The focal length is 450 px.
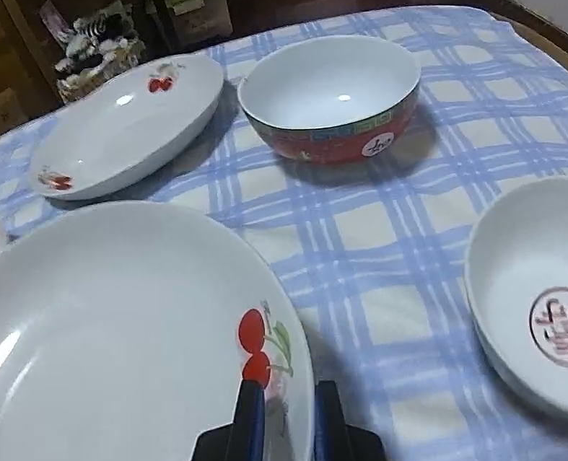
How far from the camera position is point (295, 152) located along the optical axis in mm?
248

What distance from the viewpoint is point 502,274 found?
0.614 ft

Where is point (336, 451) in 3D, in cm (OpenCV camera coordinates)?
(1.1, 4.6, 8.4)

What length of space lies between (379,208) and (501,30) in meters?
0.312

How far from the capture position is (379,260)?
223mm

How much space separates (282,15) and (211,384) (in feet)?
5.812

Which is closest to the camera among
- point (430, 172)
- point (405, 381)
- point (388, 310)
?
point (405, 381)

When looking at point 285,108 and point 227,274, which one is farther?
point 285,108

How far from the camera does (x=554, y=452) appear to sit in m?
0.139

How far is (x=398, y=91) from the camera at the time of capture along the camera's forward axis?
0.262 meters

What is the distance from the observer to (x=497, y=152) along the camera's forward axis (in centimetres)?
25.8

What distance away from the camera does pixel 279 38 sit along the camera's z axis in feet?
1.390

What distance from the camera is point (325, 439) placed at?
0.090 metres

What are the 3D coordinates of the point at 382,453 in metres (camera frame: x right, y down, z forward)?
(0.021, 0.047, 0.084)

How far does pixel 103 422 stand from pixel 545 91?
370 millimetres

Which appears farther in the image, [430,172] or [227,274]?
[430,172]

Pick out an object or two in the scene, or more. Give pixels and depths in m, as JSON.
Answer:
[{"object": "white cherry-print plate", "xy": [101, 377], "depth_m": 0.162}, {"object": "red bowl", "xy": [330, 103], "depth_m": 0.297}]

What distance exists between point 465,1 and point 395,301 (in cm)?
175.8
